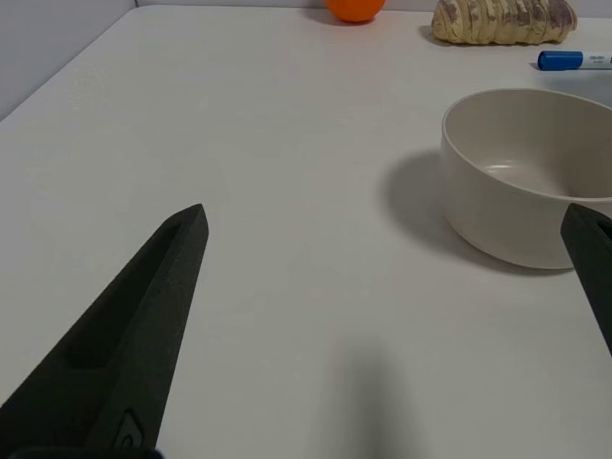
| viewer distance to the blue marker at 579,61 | 0.43 m |
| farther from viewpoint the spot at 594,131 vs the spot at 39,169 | the spot at 39,169 |
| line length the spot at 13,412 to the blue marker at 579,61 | 0.51 m |
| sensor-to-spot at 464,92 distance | 0.41 m |
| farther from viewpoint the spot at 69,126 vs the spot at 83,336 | the spot at 69,126 |
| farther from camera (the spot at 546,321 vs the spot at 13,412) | the spot at 546,321 |
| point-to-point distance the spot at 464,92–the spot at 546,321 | 0.26 m |
